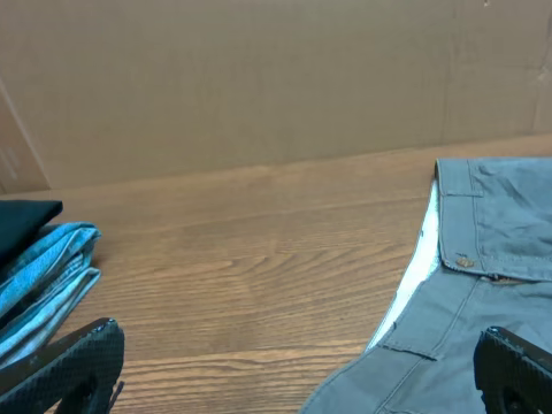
What distance is there between the point at <522, 200> and the point at <266, 154> in cm? Approximately 37.2 cm
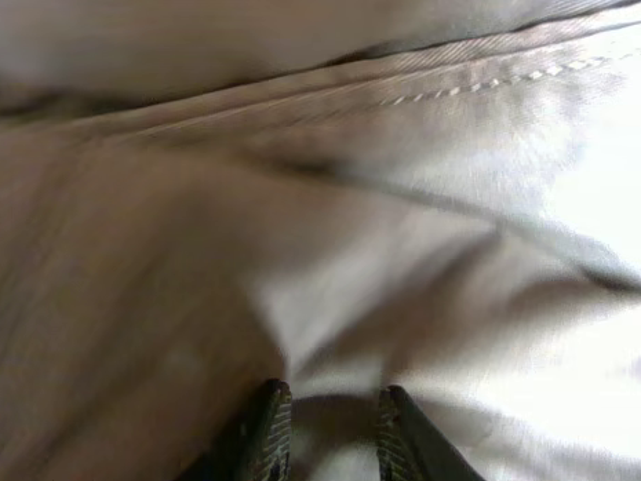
What distance is there between the point at <84, 185> and the point at <84, 401> in cm? Approximately 5.0 cm
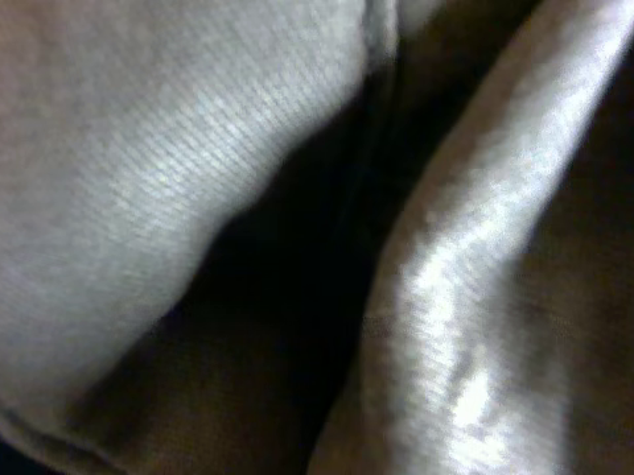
What distance is there between the point at <292, 385> and the point at <375, 412> in cm? Approximately 1.8 cm
